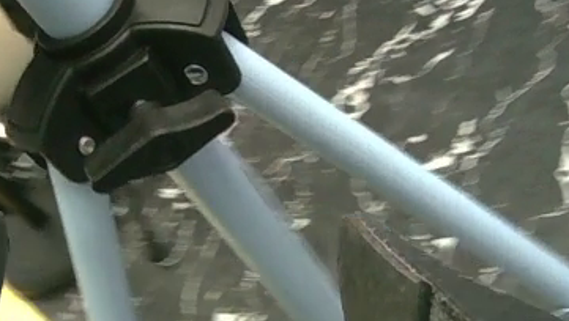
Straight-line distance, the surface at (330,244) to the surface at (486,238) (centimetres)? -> Roughly 24.6 cm
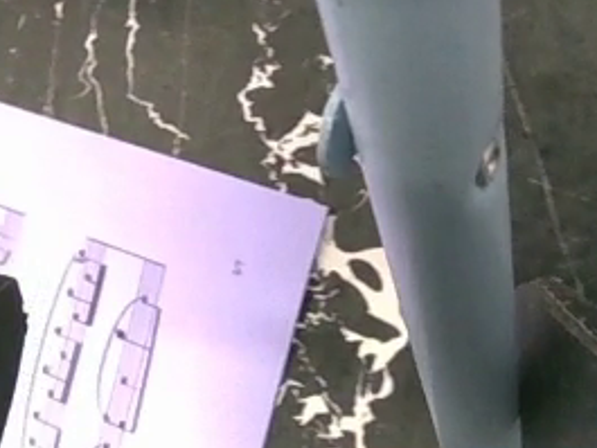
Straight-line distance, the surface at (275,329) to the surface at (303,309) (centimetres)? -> Roughly 0.9 cm
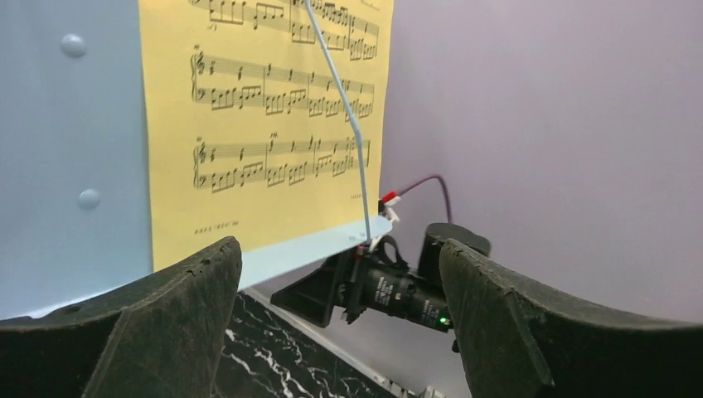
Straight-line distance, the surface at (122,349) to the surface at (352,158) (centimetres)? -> Roughly 24.7 cm
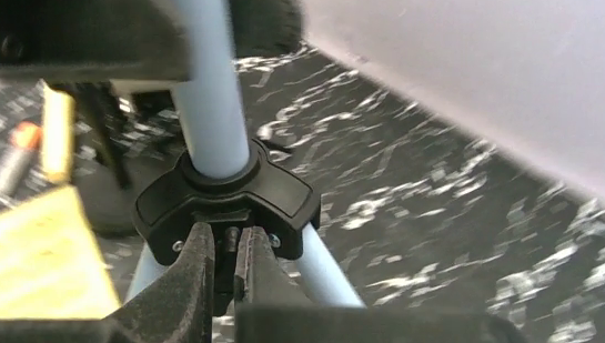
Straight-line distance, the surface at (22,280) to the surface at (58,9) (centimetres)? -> Roughly 44.3 cm
